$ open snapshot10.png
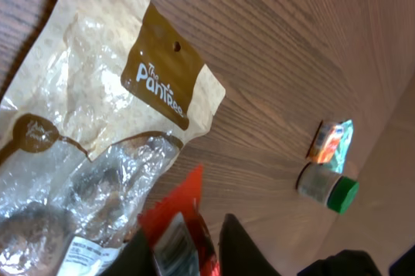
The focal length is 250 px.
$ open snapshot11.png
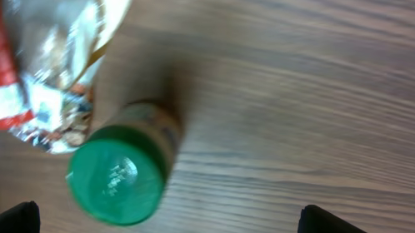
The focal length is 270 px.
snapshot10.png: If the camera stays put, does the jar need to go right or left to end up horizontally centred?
Left.

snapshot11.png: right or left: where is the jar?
Left.

